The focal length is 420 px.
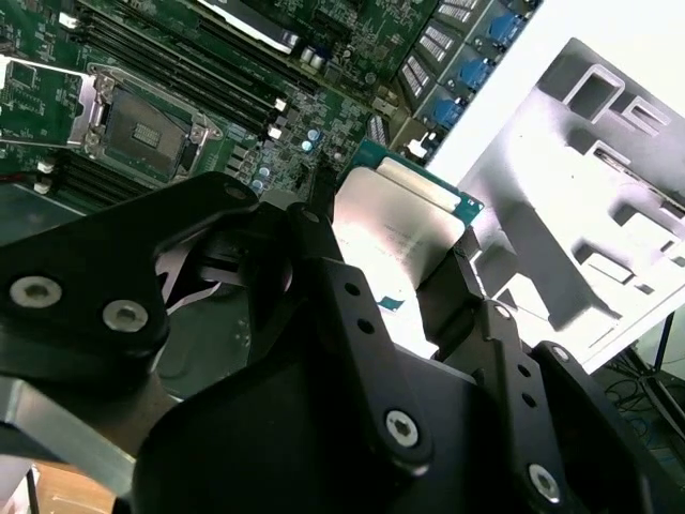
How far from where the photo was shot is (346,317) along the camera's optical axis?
80 millimetres

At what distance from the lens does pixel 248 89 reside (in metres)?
0.303

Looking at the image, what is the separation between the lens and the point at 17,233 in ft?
1.012

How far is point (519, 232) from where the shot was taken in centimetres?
35.4

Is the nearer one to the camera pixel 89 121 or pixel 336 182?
pixel 336 182

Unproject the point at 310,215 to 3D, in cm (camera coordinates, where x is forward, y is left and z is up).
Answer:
(11.4, 0.8, 1.0)

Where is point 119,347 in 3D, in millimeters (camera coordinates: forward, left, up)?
(61, 32, -14)

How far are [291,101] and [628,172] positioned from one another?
0.904ft

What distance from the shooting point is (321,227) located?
0.362 ft

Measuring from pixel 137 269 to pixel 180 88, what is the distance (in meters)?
0.271

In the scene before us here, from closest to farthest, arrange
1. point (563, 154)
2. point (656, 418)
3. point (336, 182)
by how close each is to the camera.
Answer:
point (336, 182)
point (563, 154)
point (656, 418)

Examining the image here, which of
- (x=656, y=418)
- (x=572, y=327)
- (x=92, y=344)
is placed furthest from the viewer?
(x=656, y=418)

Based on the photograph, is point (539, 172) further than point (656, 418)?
No

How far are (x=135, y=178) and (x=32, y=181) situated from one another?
8.2cm

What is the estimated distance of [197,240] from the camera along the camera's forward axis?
9.7cm

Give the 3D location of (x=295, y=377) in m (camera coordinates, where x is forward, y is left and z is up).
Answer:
(0.073, 0.008, -0.021)

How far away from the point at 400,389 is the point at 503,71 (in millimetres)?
135

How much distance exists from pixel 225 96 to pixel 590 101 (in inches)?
10.17

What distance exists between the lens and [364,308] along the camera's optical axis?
0.279 feet

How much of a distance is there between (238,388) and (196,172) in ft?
0.993

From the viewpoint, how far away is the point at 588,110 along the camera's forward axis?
11.52 inches

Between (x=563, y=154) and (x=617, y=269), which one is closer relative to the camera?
(x=563, y=154)

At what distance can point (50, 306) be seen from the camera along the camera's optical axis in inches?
2.43
